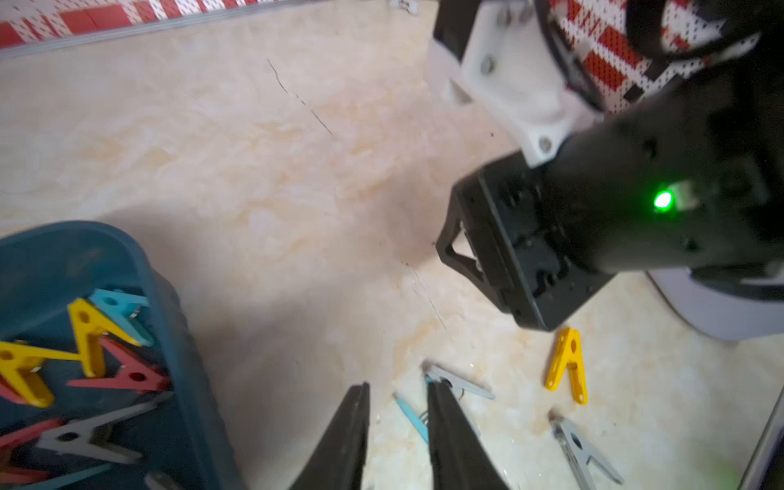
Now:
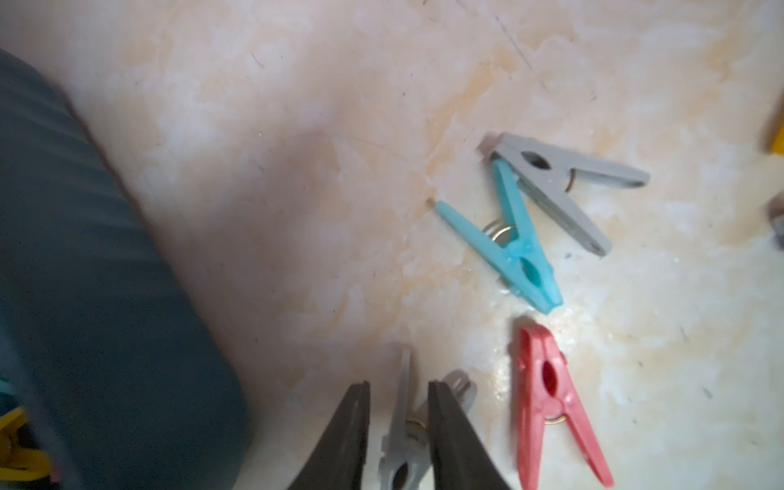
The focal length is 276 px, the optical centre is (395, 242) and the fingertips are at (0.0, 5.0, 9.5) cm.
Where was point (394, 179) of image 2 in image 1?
[374, 379]
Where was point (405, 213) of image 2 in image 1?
[379, 401]
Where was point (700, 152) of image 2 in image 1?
[518, 383]
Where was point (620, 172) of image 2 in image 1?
[484, 390]
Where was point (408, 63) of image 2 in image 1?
[387, 315]
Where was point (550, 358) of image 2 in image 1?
out of view
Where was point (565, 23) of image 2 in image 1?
[460, 310]
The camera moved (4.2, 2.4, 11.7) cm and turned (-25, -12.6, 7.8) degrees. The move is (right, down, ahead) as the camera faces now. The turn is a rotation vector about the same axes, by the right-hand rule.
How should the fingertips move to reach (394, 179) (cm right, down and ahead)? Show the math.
Same point in image 1: (374, 379)
Lens distortion: small, but non-square pixels can throw off triangulation
Estimated depth ≈ 11.9 cm
Right of the camera ≈ 0.0 cm
Down from the camera ≈ -2.5 cm
From the fingertips = (right, down, depth) − fingertips = (0.0, -2.5, 11.9) − (0.0, 5.0, 9.5) = (0.0, -7.5, 2.4) cm
Would closing now pinch that exact spot? no
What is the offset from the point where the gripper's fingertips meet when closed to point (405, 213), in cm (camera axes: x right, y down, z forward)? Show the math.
Same point in image 1: (379, 401)
Lens distortion: small, but non-square pixels can throw off triangulation
Estimated depth ≈ 11.8 cm
Right of the camera = (x − centre x) × depth ÷ focal length = (405 − 395) × 11.8 ÷ 276 = 0.4 cm
Down from the camera = (y − centre y) × depth ÷ focal length = (213 − 242) × 11.8 ÷ 276 = -1.2 cm
From the fingertips = (right, down, depth) − fingertips = (0.4, -1.2, 11.8) − (0.0, 5.0, 9.5) = (0.4, -6.2, 2.3) cm
Would closing now pinch that exact spot? no
